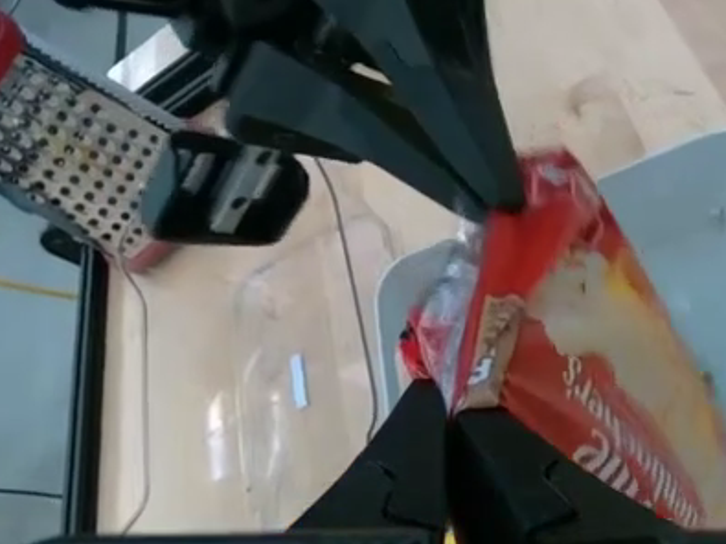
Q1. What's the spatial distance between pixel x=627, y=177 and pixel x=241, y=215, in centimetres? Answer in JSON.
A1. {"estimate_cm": 17.6}

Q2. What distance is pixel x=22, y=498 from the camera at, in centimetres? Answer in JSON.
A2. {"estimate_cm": 200.6}

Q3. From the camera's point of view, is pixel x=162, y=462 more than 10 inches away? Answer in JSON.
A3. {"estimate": true}

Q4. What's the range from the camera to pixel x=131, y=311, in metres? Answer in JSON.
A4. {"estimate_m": 0.572}

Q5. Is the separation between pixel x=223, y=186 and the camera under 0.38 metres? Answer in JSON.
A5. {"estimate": true}

